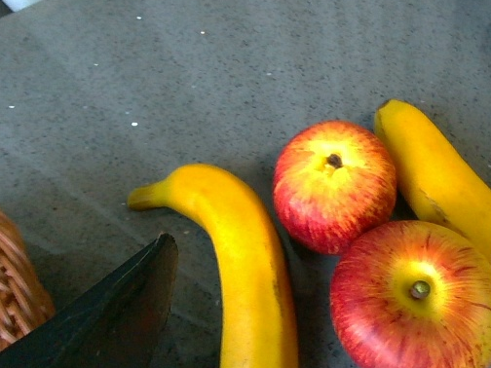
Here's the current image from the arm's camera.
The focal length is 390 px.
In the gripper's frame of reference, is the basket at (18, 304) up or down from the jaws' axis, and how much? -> Down by 6.3 cm
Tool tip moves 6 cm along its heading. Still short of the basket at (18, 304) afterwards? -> Nope
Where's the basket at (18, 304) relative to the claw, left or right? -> Left
